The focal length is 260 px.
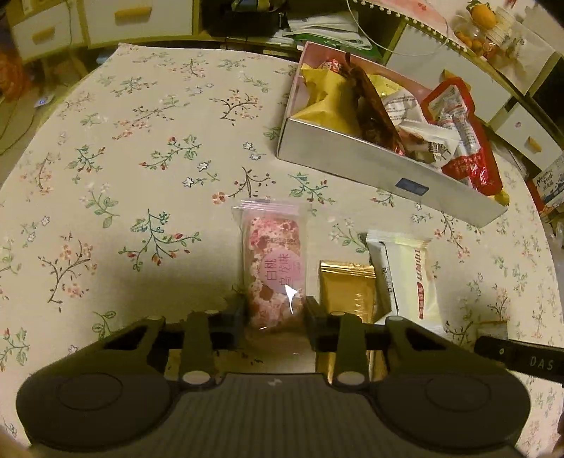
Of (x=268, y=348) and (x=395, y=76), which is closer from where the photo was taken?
(x=268, y=348)

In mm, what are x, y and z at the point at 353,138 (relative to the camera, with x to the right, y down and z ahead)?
(62, -80, 188)

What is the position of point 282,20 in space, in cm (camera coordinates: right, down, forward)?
(2.3, -61.7, 54.2)

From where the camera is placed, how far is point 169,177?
192 millimetres

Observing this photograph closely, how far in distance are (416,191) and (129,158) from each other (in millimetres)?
259

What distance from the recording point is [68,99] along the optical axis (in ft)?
0.701

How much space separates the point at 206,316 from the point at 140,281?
0.284 ft

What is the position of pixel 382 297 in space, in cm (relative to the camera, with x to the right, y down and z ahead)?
(7.8, 4.1, 17.4)

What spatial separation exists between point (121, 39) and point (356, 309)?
918 mm

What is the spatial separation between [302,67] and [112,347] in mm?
299

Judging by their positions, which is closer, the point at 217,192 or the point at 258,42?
the point at 217,192

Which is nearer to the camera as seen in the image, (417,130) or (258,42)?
(417,130)

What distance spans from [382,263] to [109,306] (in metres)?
0.193

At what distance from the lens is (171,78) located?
0.254 m

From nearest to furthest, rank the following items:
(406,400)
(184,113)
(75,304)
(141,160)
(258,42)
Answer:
(406,400) < (75,304) < (141,160) < (184,113) < (258,42)

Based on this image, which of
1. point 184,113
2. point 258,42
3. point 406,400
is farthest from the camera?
point 258,42

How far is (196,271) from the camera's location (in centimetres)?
16.8

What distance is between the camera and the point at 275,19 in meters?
0.518

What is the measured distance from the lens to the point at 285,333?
0.140 m

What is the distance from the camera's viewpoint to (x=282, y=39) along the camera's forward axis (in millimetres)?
563

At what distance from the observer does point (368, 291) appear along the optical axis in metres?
0.176

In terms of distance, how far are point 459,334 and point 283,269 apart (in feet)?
0.563

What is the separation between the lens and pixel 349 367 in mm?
64
